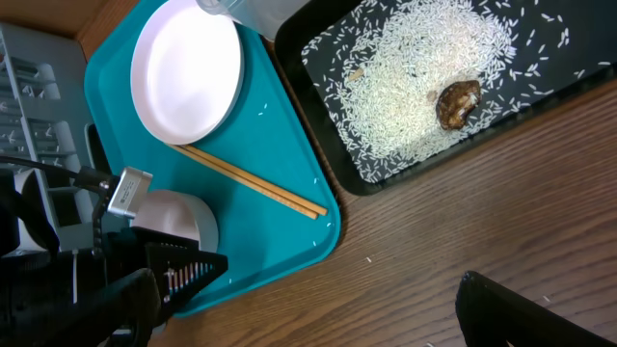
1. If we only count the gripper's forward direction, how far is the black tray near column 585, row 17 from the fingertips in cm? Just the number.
19.2
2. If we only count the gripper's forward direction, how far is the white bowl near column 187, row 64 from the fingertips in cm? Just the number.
35.5
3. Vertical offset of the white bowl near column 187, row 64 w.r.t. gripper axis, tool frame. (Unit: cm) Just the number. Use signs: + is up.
3.1
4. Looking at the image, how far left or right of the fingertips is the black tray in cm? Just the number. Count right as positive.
21.0
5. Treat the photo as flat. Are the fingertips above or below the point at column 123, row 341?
above
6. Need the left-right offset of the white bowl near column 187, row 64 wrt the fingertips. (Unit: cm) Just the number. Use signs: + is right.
-15.7
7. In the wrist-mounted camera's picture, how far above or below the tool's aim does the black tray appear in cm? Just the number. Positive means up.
8.0
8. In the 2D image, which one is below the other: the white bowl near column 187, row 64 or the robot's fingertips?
the robot's fingertips
